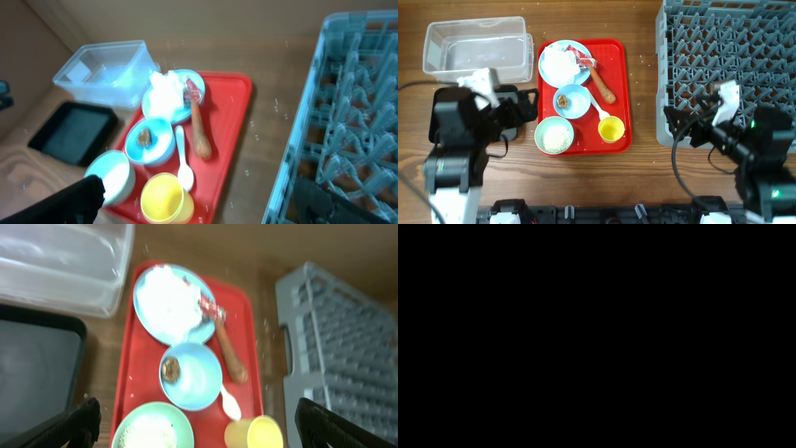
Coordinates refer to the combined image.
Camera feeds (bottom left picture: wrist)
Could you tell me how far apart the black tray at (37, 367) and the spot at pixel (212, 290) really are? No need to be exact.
15 in.
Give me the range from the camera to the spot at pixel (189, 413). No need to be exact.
14 in.
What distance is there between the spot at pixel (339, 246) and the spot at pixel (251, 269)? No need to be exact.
11 in.
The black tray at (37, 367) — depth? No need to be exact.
11 in.
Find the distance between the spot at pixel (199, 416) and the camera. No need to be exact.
15 in.
